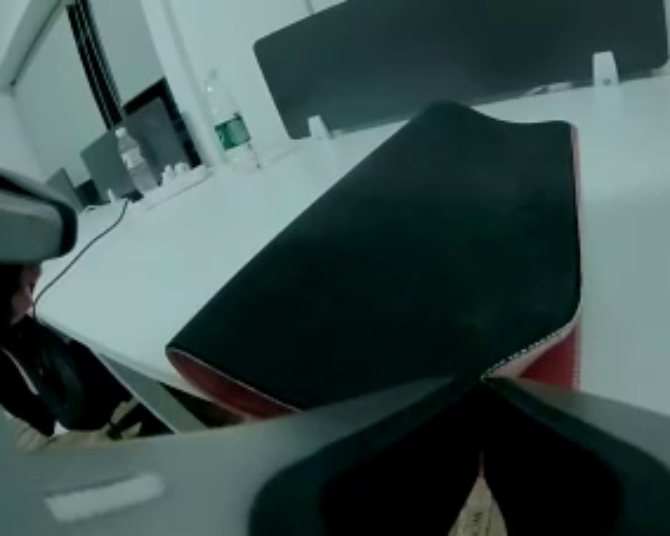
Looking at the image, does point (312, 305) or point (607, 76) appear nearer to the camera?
point (312, 305)

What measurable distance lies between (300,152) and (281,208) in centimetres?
32.5

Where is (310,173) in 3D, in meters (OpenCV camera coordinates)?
(-0.044, -0.149, 0.583)

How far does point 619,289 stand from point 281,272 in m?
0.188

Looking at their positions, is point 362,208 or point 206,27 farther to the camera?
point 206,27

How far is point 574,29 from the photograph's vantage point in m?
0.389

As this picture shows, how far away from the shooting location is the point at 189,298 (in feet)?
1.241

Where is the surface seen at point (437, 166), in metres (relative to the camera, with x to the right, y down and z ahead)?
(0.085, -0.088, 0.294)

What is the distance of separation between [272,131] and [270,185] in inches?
17.74

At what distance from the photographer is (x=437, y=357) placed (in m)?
0.158

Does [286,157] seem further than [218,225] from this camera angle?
Yes

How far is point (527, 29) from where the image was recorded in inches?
17.01

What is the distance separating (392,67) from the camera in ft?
1.980

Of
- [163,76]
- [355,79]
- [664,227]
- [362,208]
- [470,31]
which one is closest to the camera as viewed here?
[664,227]

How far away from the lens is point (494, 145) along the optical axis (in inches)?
12.41

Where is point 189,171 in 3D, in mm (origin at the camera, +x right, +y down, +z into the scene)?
(-418, -254, 1033)

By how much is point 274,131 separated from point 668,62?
959 mm

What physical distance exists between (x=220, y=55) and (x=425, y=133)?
0.850m

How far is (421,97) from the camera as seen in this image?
2.016 feet

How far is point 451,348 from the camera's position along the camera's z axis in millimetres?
157

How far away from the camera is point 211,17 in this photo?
34.82 inches

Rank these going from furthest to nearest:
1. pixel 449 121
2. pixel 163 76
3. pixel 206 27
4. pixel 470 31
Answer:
pixel 163 76
pixel 206 27
pixel 470 31
pixel 449 121

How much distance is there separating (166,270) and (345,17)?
51.7cm
